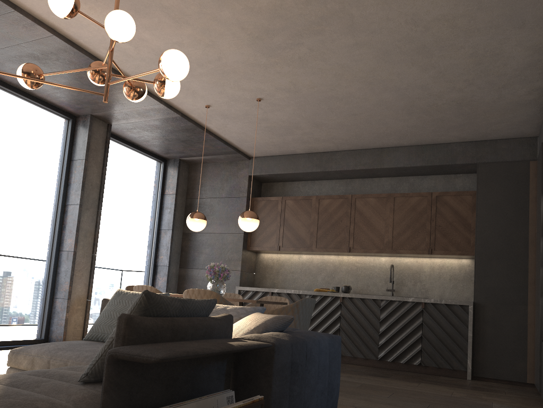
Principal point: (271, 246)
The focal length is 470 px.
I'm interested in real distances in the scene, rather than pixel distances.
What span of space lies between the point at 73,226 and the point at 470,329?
5.15 metres

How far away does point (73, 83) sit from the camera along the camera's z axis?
5.21m

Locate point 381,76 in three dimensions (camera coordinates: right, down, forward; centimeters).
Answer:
(109, -169, 464)

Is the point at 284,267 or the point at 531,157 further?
the point at 284,267

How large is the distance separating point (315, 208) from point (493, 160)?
2.52 metres

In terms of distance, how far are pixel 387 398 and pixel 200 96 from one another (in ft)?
12.5

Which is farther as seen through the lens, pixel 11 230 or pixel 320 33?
pixel 11 230

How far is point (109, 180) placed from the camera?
22.4 feet

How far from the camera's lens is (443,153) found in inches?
248

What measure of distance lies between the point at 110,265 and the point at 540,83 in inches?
228

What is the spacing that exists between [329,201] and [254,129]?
5.27 feet

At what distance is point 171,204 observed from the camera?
25.4 feet

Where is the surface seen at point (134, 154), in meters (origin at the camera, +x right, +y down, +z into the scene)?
(-2.13, -1.44, 7.29)

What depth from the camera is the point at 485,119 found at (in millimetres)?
5458

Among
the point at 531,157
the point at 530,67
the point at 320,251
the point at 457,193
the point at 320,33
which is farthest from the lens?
the point at 320,251

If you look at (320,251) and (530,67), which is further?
(320,251)

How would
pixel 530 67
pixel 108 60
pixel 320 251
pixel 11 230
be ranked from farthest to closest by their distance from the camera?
pixel 320 251 > pixel 11 230 > pixel 530 67 > pixel 108 60

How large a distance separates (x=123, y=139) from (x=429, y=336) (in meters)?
5.15

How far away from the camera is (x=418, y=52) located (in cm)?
415

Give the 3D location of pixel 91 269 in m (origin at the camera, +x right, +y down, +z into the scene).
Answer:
(-2.38, 0.30, 6.19)

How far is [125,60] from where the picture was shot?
4.71m

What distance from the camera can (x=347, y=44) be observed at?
412 cm

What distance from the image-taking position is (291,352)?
2.50 meters
